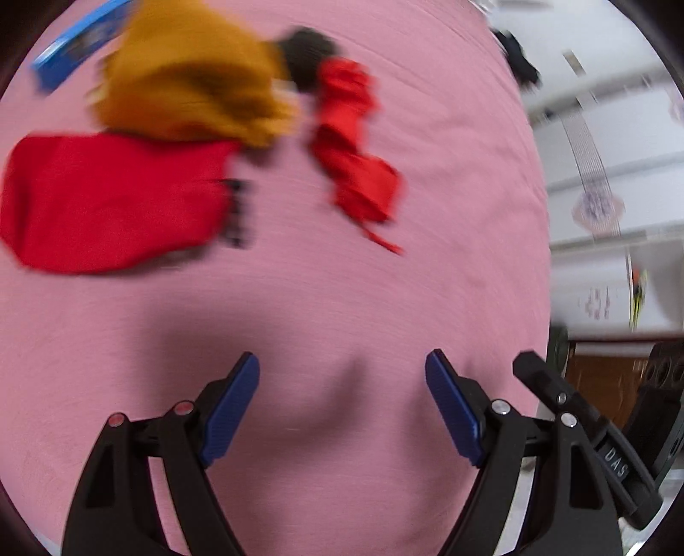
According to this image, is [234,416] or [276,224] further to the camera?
[276,224]

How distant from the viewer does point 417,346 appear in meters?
0.18

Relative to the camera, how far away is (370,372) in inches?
6.47

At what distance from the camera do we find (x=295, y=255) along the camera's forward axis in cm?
14.7

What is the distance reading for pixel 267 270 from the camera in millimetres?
139

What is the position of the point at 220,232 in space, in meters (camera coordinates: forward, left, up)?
(0.128, 0.064, 0.030)

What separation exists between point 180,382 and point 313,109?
195 mm

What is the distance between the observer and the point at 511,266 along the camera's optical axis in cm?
26.5

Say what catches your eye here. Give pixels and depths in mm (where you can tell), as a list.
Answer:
- twisted red wrapper (355, 146): 150 mm
- yellow wrapper (188, 73)
- blue packet (73, 43)

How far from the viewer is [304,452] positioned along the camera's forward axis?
0.14 meters

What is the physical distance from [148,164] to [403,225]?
6.72 inches

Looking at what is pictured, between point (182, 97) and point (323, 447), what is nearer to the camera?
point (182, 97)

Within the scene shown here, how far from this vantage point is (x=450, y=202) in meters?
0.21

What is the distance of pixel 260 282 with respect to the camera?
13.6 centimetres

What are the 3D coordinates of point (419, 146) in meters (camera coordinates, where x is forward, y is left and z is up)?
(0.203, -0.070, 0.126)

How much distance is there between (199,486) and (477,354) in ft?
0.80

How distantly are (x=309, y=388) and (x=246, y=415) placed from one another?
0.133ft

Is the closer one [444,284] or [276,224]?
[276,224]
